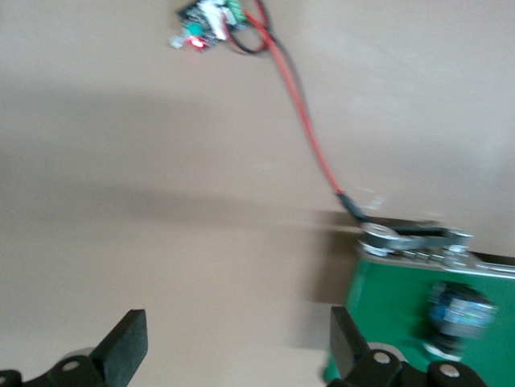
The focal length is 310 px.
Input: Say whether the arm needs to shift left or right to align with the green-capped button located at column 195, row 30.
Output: left
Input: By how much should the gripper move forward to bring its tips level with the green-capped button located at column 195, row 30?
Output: 10.8 centimeters
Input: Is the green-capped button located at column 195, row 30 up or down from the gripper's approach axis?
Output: up
